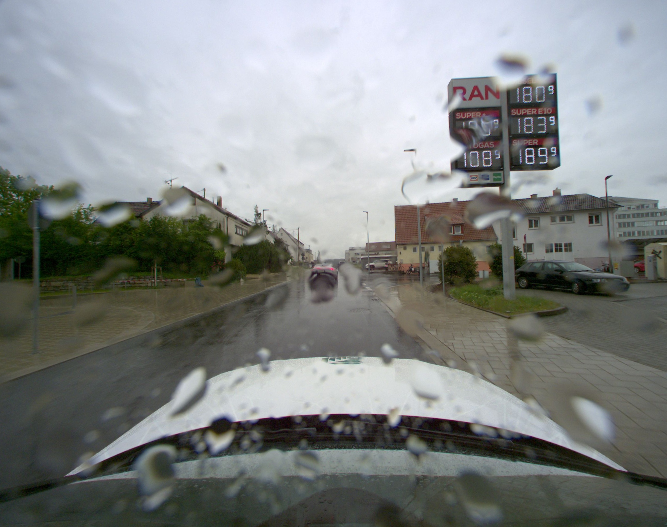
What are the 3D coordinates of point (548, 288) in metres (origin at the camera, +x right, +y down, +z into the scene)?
(10.34, 1.30, 12.26)

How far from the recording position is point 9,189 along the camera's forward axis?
3131cm

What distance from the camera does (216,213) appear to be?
26.0 metres

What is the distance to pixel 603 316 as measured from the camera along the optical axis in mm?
6026

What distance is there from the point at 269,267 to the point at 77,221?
17.7m

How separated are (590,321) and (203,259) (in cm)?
2358

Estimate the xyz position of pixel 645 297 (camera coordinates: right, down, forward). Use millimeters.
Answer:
(10940, 1238, 8874)

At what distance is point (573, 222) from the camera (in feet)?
93.4

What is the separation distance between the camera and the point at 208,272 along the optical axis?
74.6ft

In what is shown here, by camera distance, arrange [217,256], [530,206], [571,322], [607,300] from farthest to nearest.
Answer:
1. [530,206]
2. [217,256]
3. [607,300]
4. [571,322]

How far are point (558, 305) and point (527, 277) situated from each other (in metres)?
6.67

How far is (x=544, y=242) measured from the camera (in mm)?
29004

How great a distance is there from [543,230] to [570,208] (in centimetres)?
339

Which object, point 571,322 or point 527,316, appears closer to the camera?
point 571,322

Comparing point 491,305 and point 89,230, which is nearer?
point 491,305

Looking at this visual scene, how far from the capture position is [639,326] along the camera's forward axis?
517cm

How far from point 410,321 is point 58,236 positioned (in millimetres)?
30846

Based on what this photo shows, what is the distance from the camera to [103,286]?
20.6 metres

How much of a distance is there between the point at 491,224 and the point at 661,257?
17131 millimetres

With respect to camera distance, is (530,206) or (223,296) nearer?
(223,296)

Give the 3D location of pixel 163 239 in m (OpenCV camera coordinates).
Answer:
(-13.54, -1.73, 19.34)

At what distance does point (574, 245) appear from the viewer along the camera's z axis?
28.3m

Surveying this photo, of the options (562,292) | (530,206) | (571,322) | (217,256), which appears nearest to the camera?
(571,322)
